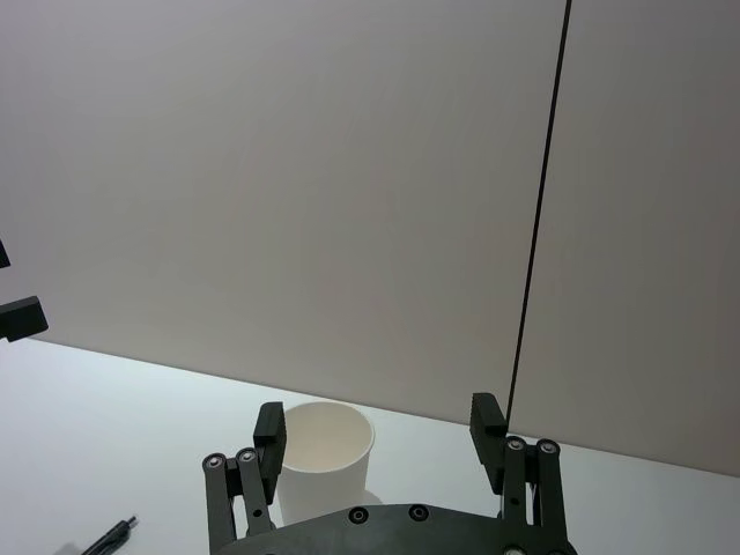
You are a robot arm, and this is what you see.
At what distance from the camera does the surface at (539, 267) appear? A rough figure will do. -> The camera depth at the surface at (539, 267) is 46cm.
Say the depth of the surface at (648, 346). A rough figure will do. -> The surface at (648, 346) is at a depth of 45cm.
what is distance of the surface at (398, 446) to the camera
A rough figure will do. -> From the lens, the surface at (398, 446) is about 51cm away.
